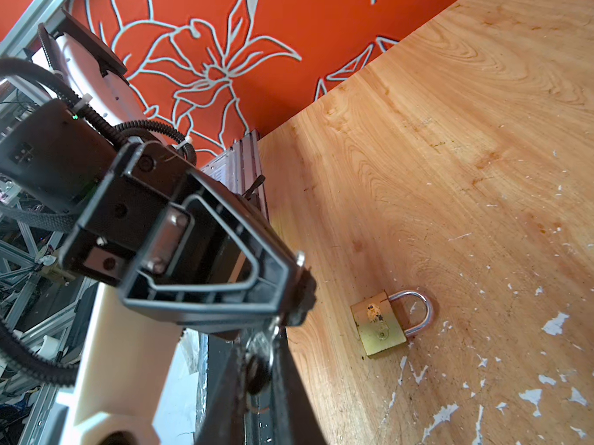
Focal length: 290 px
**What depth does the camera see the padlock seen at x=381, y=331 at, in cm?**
27.8 cm.

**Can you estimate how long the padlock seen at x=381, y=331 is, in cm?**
7.4 cm.

